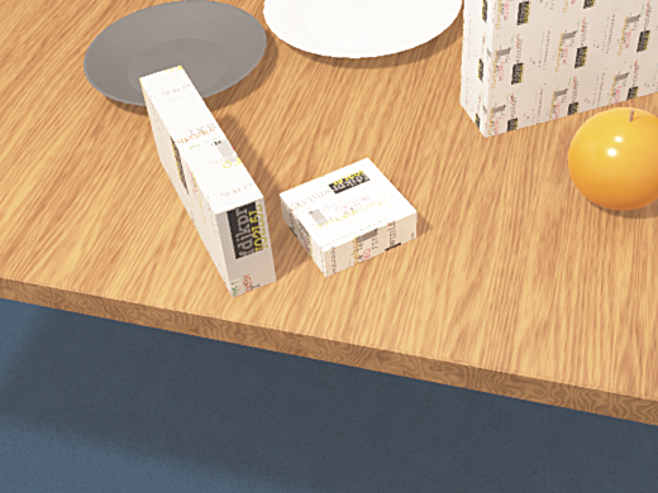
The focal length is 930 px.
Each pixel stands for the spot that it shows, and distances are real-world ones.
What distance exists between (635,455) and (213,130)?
918 mm

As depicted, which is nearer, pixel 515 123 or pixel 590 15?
pixel 590 15

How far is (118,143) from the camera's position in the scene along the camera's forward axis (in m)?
0.815

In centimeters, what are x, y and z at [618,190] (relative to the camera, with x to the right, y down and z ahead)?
(20.7, -4.1, 67.6)

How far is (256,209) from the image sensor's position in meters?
0.631

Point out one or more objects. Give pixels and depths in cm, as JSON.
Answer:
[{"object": "box", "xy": [210, 181], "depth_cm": 64.0}, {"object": "plate", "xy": [175, 41], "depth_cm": 91.6}]

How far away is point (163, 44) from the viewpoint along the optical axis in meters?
0.913

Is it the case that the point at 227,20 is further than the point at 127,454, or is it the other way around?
the point at 127,454

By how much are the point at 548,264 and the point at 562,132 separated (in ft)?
0.506

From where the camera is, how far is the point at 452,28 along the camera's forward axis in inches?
35.62

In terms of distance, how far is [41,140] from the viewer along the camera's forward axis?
0.825 metres

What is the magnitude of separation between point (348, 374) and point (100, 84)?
2.457 ft

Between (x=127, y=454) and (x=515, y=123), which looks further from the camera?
(x=127, y=454)

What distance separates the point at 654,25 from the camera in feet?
2.494

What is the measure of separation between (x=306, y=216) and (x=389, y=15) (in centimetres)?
31.8

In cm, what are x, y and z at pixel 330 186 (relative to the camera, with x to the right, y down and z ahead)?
(0.1, -4.6, 71.4)

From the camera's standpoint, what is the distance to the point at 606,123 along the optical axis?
0.682 metres

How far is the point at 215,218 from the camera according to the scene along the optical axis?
24.43 inches
